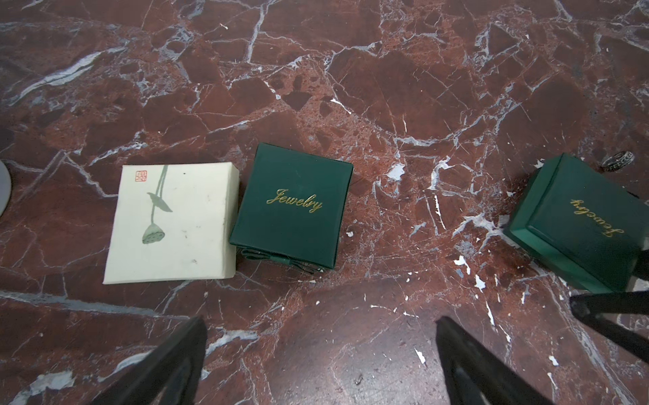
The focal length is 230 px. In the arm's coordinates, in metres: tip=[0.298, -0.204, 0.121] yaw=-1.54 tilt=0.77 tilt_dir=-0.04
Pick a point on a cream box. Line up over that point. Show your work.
Cream box: pixel (172, 222)
Where the gripper would land: (315, 301)
Error right in the picture: about -0.112 m
Error up in the picture: about 0.058 m
Picture right, in the arm's axes = (cos(yaw), sin(yaw)) = (cos(-1.54), sin(-1.54)) = (0.031, -1.000)
Picture up, in the arm's axes = (-sin(yaw), cos(yaw)) = (1.000, 0.031)
Move = error right * picture right + error up * picture up = -0.112 * (0.031, -1.000) + 0.058 * (1.000, 0.031) = (0.055, 0.114) m
Target = tip + move = (0.298, -0.204) + (0.055, 0.114) = (0.353, -0.090) m
Distance to move = sqrt(0.055^2 + 0.114^2) = 0.127 m
Lined up to begin with (within 0.02 m)? 0.127 >= 0.02, so no
